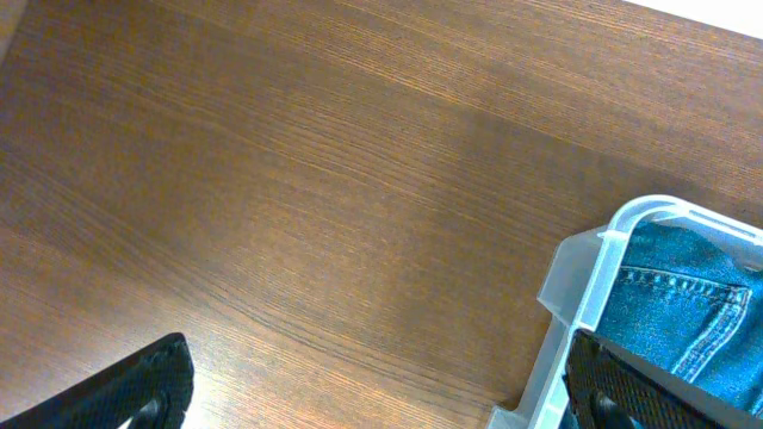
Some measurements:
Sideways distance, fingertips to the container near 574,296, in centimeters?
12.0 cm to the right
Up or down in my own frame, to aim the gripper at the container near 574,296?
down
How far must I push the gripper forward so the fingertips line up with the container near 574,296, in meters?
0.123 m
